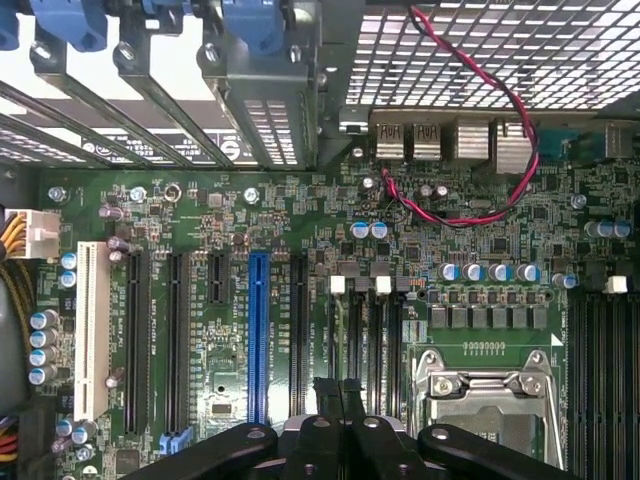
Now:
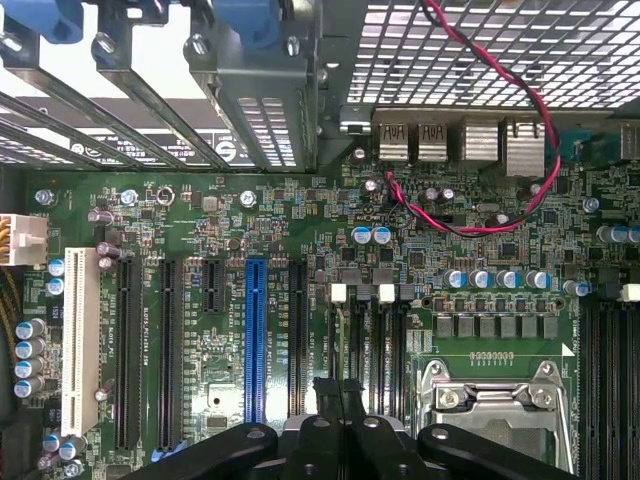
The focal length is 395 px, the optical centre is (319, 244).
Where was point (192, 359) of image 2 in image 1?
[198, 348]
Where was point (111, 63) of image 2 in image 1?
[130, 69]
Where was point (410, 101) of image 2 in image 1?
[405, 102]
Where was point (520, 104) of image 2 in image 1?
[509, 105]
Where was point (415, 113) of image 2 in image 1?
[410, 114]
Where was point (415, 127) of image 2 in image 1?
[410, 127]
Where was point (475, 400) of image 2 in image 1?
[468, 388]
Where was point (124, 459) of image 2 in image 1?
[133, 444]
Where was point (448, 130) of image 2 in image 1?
[442, 130]
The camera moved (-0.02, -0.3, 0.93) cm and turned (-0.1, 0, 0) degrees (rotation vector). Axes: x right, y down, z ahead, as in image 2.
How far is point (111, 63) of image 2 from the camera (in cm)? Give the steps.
In image 1: (130, 69)
Lens distortion: small
With the camera's turn undone = (130, 69) rotated by (0.1, 0, 0) degrees = (130, 68)
Disparity in x = 130 - 111 = 19 px
Pixels from centre = 130 - 319 = -189 px
Depth = (focal length * move right - pixels from centre * move ahead) / disparity = (395 * (-0.02) - (-189) * 0.93) / 19 = (-7.9 - (-175.77)) / 19 = 167.87 / 19 = 8.8 cm
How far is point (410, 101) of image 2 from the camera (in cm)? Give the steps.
In image 1: (405, 102)
Lens distortion: small
With the camera's turn undone = (405, 102) rotated by (0.1, 0, 0) degrees = (405, 101)
Disparity in x = 405 - 410 = -5 px, too small to triangulate
Estimated depth ~ 15.5 cm
